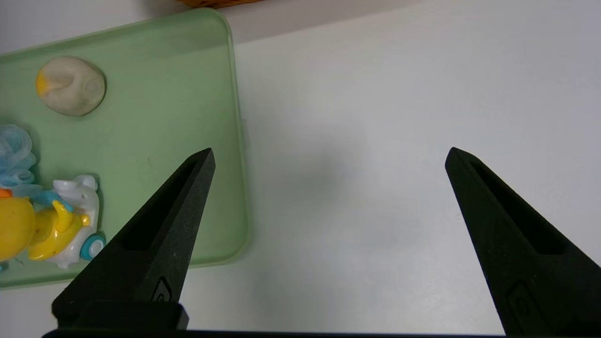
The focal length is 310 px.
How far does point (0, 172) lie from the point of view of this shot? 29.3 cm
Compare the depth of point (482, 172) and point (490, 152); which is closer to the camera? Point (482, 172)
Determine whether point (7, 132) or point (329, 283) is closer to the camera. Point (329, 283)
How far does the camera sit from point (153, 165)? 32.1 cm
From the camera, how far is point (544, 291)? 6.2 cm
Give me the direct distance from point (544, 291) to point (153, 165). 33.4 cm
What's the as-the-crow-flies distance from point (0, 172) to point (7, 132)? 7.2 cm
